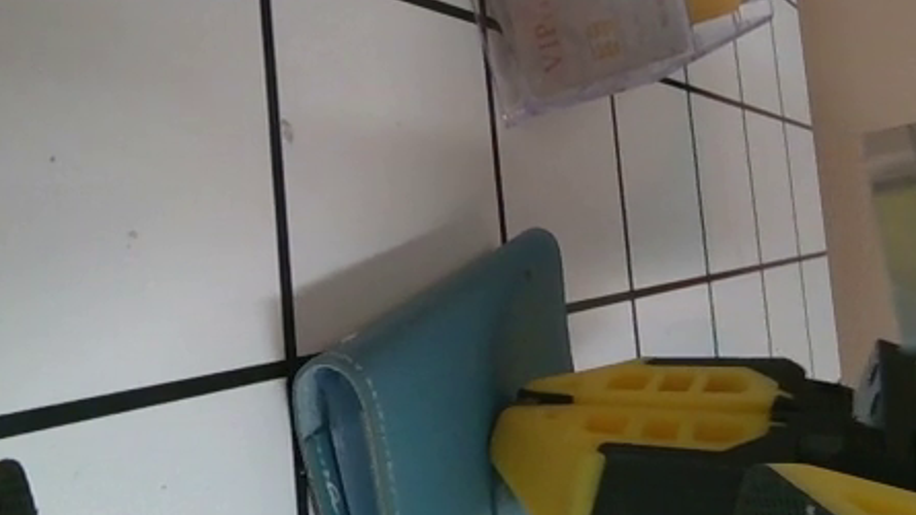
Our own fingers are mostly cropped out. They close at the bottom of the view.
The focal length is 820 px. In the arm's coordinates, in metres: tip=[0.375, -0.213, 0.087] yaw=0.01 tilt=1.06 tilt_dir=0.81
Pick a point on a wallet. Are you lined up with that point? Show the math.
Wallet: at (398, 406)
Spot straight below the gripper: (38, 462)
Gap right in the image ≈ 0.070 m
Gap up in the image ≈ 0.008 m
Image right, in the arm's axes = (cos(yaw), sin(yaw)) = (cos(0.01), sin(0.01)) = (1.000, 0.010)
Image up, in the arm's axes = (-sin(yaw), cos(yaw)) = (-0.010, 1.000)
Move = gap right · image right + gap up · image up = 0.070 · (1.000, 0.010) + 0.008 · (-0.010, 1.000) = (0.070, 0.009) m
New position = tip + move = (0.375, -0.213) + (0.070, 0.009) = (0.445, -0.204) m
Distance to move = √(0.070² + 0.009²) = 0.071 m
Lined up (within 0.02 m)? 0.071 ≥ 0.02, so no
